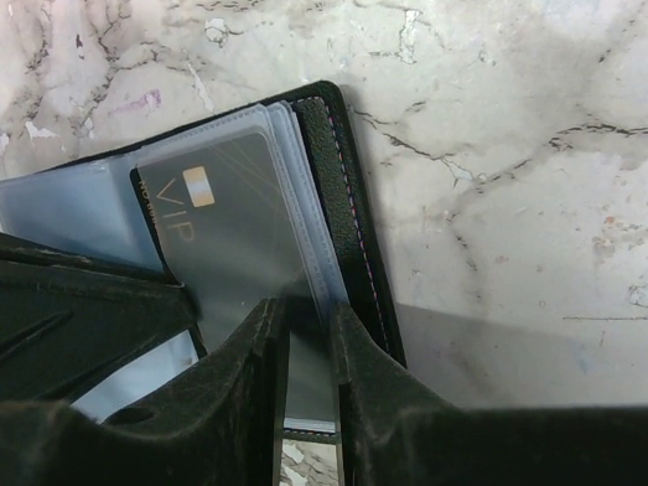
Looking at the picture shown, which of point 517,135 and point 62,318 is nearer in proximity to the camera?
point 517,135

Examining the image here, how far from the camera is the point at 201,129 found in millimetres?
156

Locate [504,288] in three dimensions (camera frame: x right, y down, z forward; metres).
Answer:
(0.044, 0.011, 0.130)

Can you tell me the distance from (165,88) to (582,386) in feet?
0.475

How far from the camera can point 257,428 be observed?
94mm

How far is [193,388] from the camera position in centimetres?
8.6

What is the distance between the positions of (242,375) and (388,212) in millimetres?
65

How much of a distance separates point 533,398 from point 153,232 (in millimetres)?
121

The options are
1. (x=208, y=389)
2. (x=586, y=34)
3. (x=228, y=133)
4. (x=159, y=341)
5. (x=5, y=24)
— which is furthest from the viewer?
(x=5, y=24)

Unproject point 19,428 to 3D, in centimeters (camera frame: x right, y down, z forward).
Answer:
(-1.9, 1.2, 3.3)

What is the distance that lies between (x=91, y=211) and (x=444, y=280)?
0.121 meters

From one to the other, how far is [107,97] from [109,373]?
92 millimetres

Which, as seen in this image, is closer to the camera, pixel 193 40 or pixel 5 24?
pixel 193 40

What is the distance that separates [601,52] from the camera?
108 mm

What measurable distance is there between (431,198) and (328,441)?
8.2 centimetres

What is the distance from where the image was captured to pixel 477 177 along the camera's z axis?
0.415 ft

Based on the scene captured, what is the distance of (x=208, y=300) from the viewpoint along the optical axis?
16.9cm

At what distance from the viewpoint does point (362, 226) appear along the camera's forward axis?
139mm

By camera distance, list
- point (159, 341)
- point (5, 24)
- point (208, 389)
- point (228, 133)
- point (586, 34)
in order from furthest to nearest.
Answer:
point (5, 24), point (159, 341), point (228, 133), point (586, 34), point (208, 389)

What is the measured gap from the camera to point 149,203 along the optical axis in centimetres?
16.8

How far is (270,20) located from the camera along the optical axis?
0.144 meters

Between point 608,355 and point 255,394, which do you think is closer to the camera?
point 255,394

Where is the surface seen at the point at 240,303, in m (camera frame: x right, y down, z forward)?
(-0.025, 0.018, 0.162)
